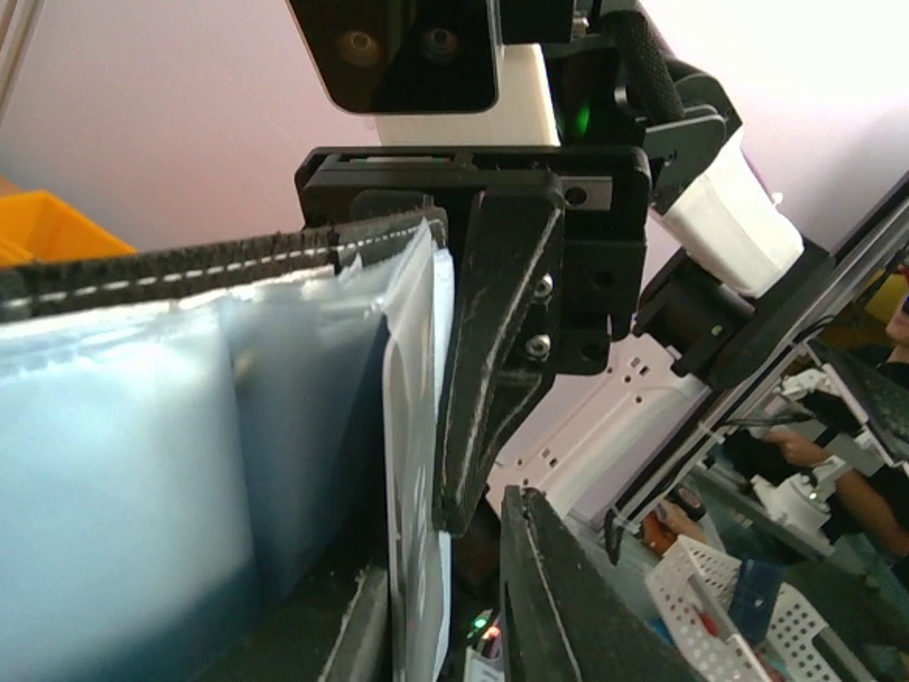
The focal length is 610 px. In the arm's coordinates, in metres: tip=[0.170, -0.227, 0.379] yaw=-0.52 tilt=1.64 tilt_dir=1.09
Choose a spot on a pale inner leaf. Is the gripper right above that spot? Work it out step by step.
Pale inner leaf: pixel (419, 433)
Where the gripper would land: (431, 550)
Error right in the picture ≈ -0.010 m
Error up in the picture ≈ 0.008 m
Picture right, in the arm's axes = (cos(yaw), sin(yaw)) = (cos(-0.52), sin(-0.52)) = (0.868, -0.497)
Picture up, in the arm's axes = (-sin(yaw), cos(yaw)) = (0.497, 0.868)
Move = error right × picture right + error up × picture up = -0.010 × (0.868, -0.497) + 0.008 × (0.497, 0.868) = (-0.005, 0.012) m
New position = tip + move = (0.170, -0.227) + (-0.005, 0.012) = (0.165, -0.215) m
Distance to move = √((-0.005)² + 0.012²) = 0.013 m
Lined up (within 0.02 m)? 0.013 < 0.02, so yes
